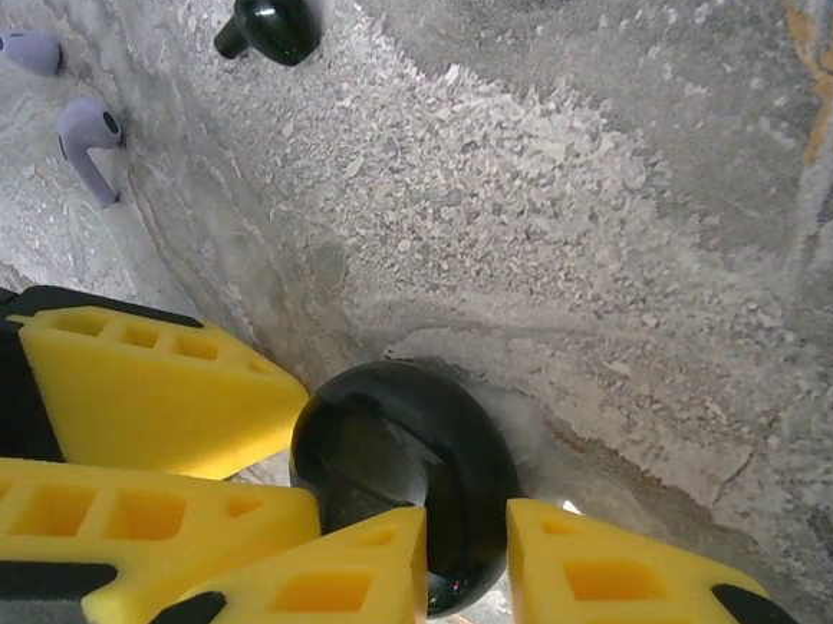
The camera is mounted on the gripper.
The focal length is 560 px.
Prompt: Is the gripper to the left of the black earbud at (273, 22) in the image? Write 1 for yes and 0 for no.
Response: 0

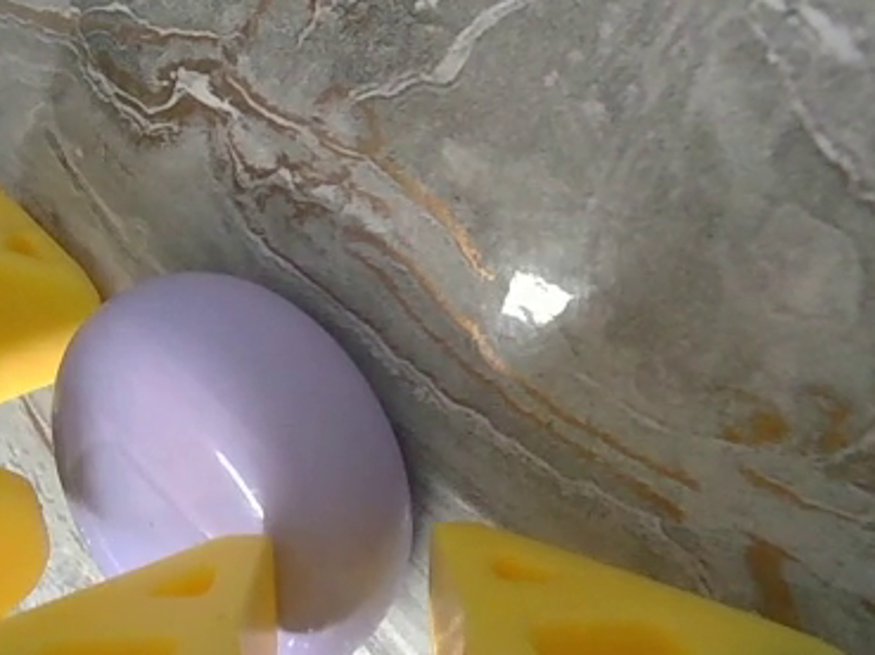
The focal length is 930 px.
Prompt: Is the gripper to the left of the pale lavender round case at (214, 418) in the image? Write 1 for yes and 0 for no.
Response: 0

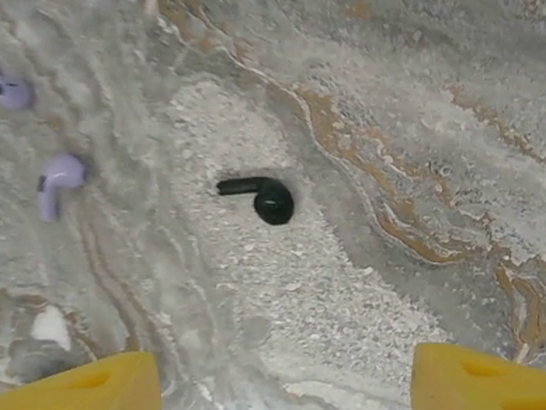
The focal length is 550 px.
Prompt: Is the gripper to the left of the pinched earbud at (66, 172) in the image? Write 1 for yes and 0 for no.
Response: 0

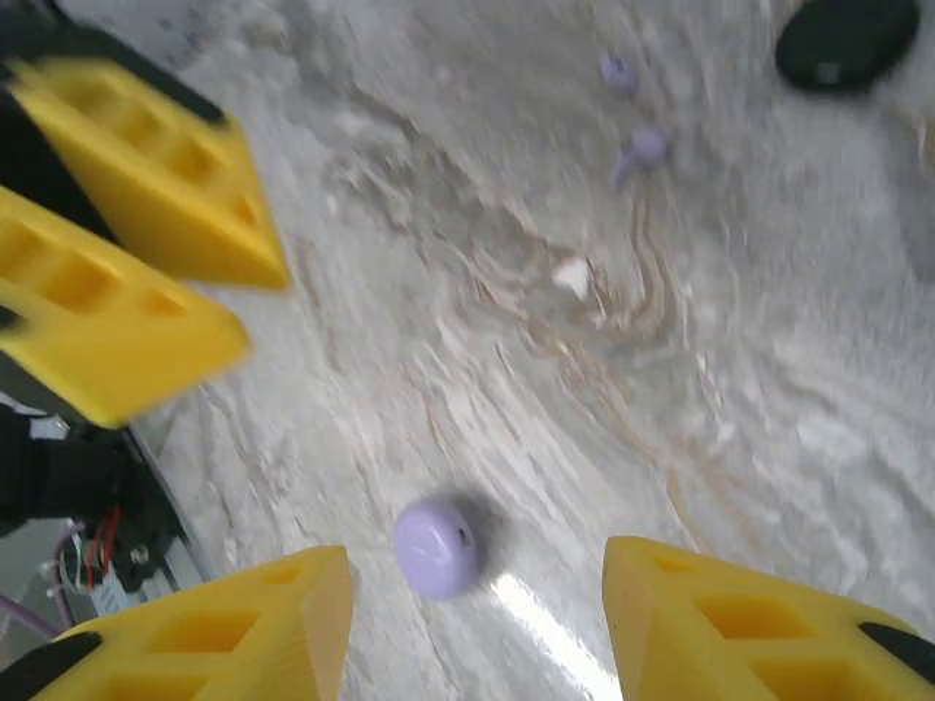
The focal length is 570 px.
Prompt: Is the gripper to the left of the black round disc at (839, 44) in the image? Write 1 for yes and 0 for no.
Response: 1

